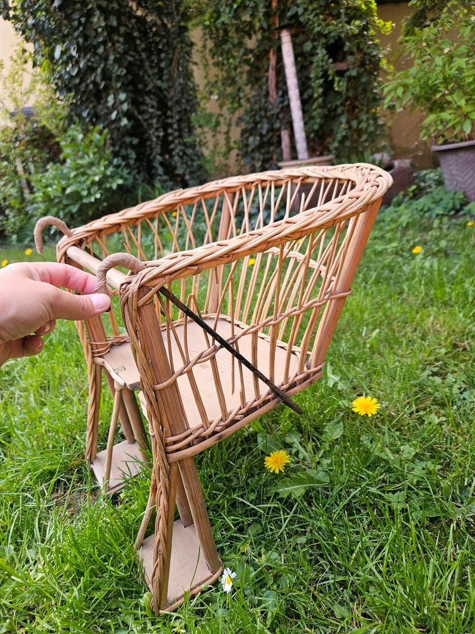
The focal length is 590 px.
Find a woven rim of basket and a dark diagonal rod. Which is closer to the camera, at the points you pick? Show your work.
Woven rim of basket: pixel (165, 203), depth: about 72.6 cm
Dark diagonal rod: pixel (229, 348), depth: about 54.2 cm
Depths: 54.2 < 72.6
Closer: dark diagonal rod
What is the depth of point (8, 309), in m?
0.502
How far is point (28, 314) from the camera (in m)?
0.507
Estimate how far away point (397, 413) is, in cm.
81.5
